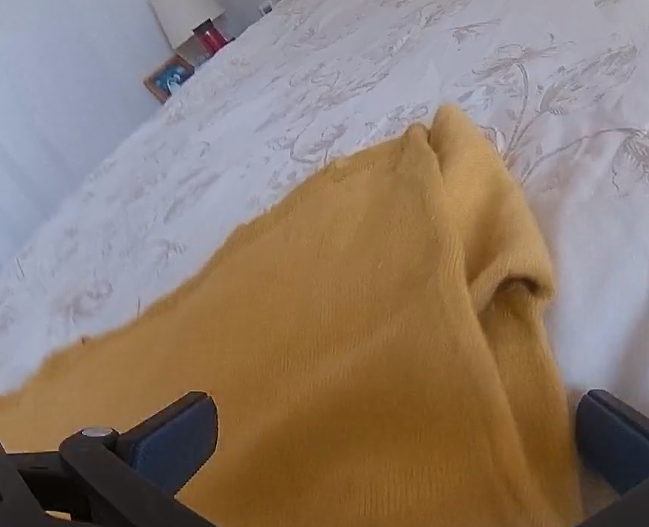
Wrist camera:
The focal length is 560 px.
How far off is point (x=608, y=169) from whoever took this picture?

177 millimetres

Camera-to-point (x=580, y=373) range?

126 millimetres

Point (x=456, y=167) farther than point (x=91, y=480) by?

134 millimetres

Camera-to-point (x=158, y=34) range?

1729 millimetres

